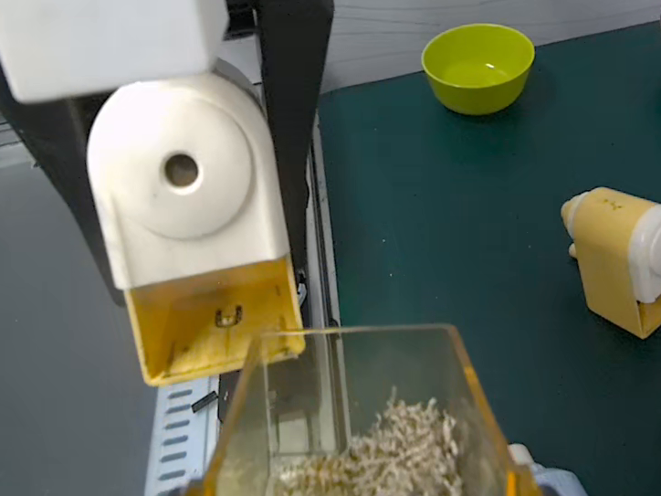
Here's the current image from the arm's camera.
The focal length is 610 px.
### Please tell me the depth of the shavings at <398, 475> as seen from the camera. Answer in m. Reply in plain English.
It's about 0.101 m away.

### Find the distance between the shavings at <398, 475> and the cream-and-yellow pencil sharpener at <181, 171>. Answer in m. Reply in plain English.
Best guess: 0.079 m.

### Do you think the cream-and-yellow pencil sharpener at <181, 171> or the surface at <639, 204> is closer to the camera? Reply in plain English.
The cream-and-yellow pencil sharpener at <181, 171> is nearer.

### How much is the distance from the surface at <639, 204> to the surface at <82, 65> in m? Reply in plain English.
Roughly 0.386 m.

### Tell me which of the surface at <419, 100> and the surface at <344, 302> is more distant from the lens. Reply in plain English.
the surface at <419, 100>

### does the surface at <63, 35> sit closer to the lens than the surface at <483, 243> does
Write 1 for yes and 0 for no.
1

### In terms of depth, which comes first from the camera: the surface at <82, 65> or the surface at <618, 179>? Reply in plain English.
Closer: the surface at <82, 65>

### The surface at <63, 35> from the surface at <344, 302>, distance in m? Reply in plain English.
About 0.428 m, straight-line.

